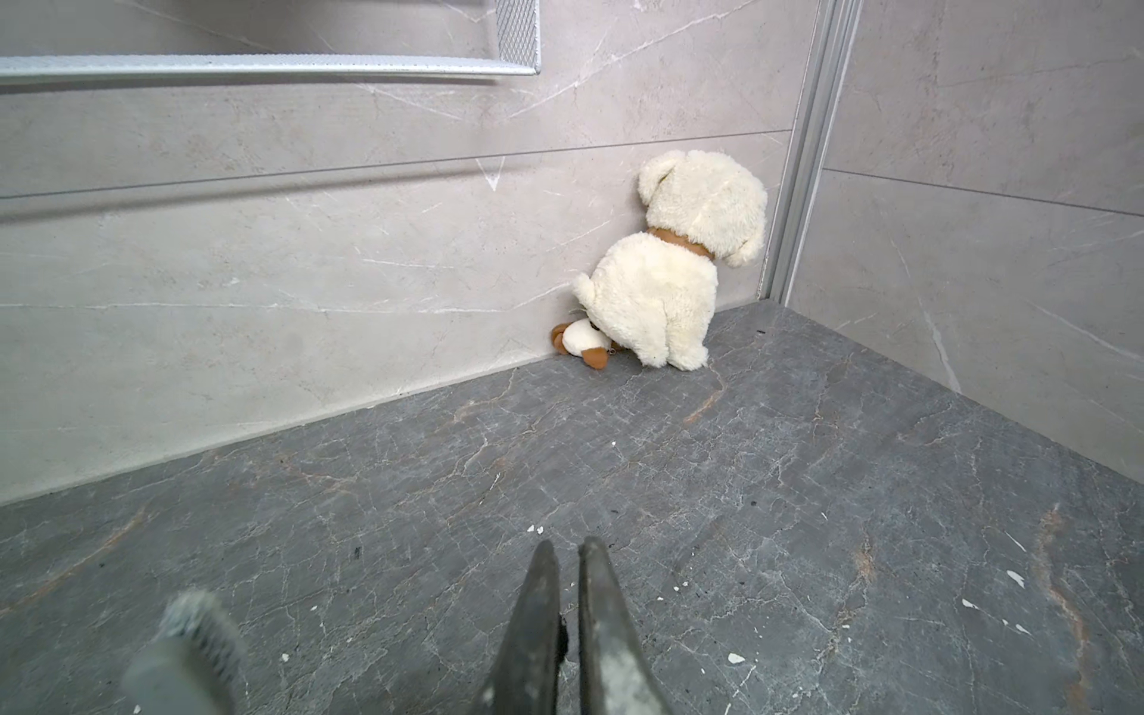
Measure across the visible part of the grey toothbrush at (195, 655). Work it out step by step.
True span ≈ 2.0 cm
Endpoints: (146, 646), (240, 664)
Apparent span = √((240 - 146)² + (664 - 646)²) = 96 px
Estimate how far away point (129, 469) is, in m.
0.400
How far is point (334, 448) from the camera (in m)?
0.387
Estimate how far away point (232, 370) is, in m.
0.402
